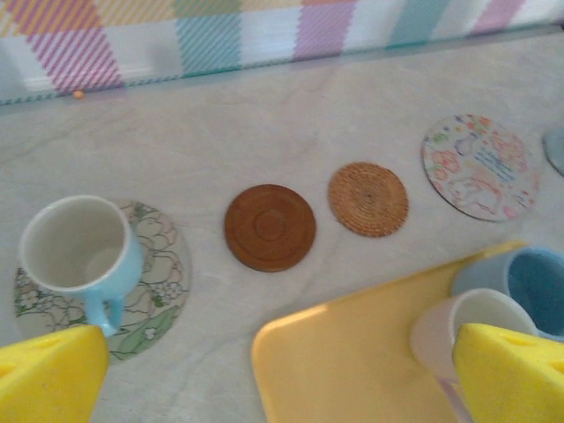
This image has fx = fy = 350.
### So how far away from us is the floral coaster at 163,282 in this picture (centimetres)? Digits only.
37.6

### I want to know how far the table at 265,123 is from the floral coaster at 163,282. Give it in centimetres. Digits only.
25.2

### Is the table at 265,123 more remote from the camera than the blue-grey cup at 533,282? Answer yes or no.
Yes.

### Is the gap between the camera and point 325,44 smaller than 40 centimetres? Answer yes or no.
No.

